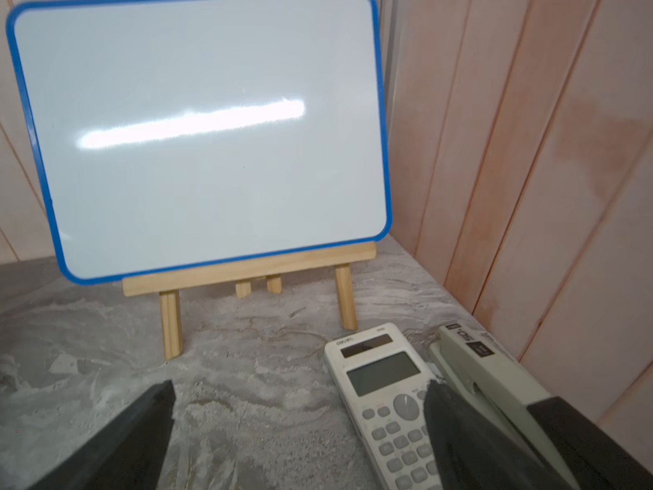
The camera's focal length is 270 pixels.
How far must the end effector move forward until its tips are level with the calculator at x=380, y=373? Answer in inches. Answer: 4.1
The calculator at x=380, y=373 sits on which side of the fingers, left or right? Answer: right
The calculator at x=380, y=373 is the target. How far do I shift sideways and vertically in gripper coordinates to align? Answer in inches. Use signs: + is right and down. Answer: [2.7, 4.5]
